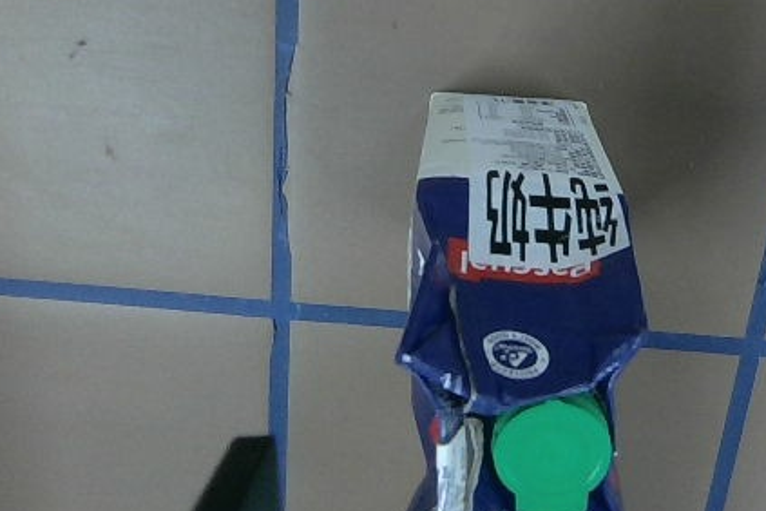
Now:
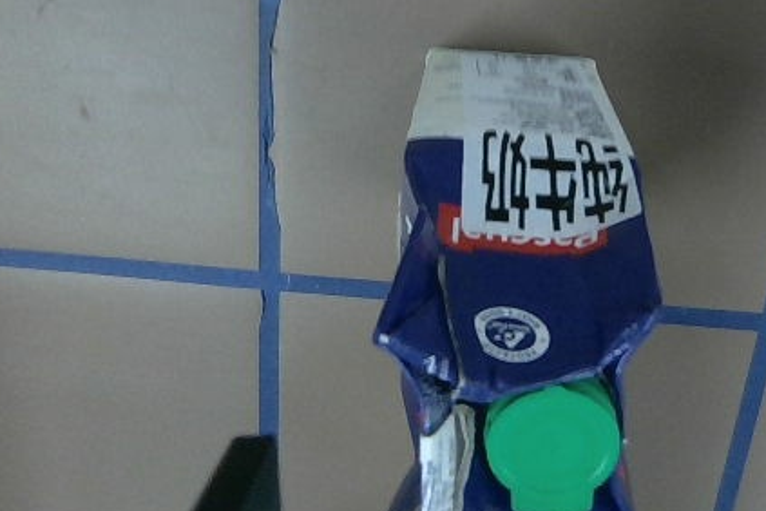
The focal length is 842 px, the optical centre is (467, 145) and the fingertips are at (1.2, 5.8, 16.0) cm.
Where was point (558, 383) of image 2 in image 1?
[557, 397]
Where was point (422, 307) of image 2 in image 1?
[438, 330]
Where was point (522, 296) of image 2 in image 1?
[524, 320]
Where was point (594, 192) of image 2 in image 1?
[587, 227]
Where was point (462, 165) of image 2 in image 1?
[469, 203]
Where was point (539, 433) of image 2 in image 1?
[540, 442]
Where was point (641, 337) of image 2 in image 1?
[630, 356]
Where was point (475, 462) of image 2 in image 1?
[483, 469]
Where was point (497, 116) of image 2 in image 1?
[498, 158]
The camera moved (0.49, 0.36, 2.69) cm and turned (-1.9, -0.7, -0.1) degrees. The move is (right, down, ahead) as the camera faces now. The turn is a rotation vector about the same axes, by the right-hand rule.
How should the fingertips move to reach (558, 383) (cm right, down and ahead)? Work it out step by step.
In image 1: (557, 397)
Lens distortion: small
Without the rotation = (557, 397) rotated by (1.9, 0.7, 0.1) degrees = (566, 367)
Disparity in y = 367 - 383 = -16 px
Pixels from centre = 367 - 145 = 222 px
Depth = (focal length · move down - pixels from centre · move ahead) / disparity = (842 · 0.36 - 222 · 2.69) / (-16) = (303.12 - 597.18) / (-16) = -294.06 / (-16) = 18.4 cm
Right of the camera = (x - centre x) · depth / focal length = (558 - 467) · 18.4 / 842 = 2.0 cm
Down from the camera = (y - centre y) · depth / focal length = (383 - 145) · 18.4 / 842 = 5.2 cm
From the fingertips = (right, down, depth) - fingertips = (2.0, 5.2, 18.4) - (1.2, 5.8, 16.0) = (0.8, -0.6, 2.4) cm
Would closing now pinch that exact spot? no
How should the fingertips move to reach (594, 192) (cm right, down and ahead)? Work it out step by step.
In image 1: (587, 227)
Lens distortion: small
Without the rotation = (587, 227) rotated by (1.9, 0.7, 0.1) degrees = (597, 199)
Disparity in y = 199 - 192 = 7 px, too small to triangulate
Depth ≈ 24.0 cm
Right of the camera = (x - centre x) · depth / focal length = (594 - 467) · 24.0 / 842 = 3.6 cm
Down from the camera = (y - centre y) · depth / focal length = (192 - 145) · 24.0 / 842 = 1.3 cm
From the fingertips = (right, down, depth) - fingertips = (3.6, 1.3, 24.0) - (1.2, 5.8, 16.0) = (2.4, -4.5, 8.0) cm
Would closing now pinch that exact spot? no
